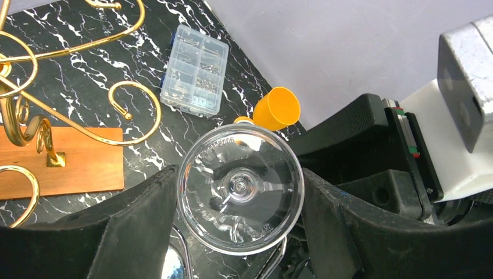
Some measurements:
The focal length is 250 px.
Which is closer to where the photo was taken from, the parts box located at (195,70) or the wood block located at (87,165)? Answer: The wood block.
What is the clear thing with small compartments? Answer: It is a plastic organizer box.
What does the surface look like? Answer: Black marble with white veins
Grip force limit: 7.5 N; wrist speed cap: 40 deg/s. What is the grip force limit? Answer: 7.5 N
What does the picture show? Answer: A gripper holds a round, clear object above a dark marbled surface with bent golden rods, a wooden board, a compartment box and an orange cup.
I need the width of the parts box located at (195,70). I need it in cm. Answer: About 13.6 cm.
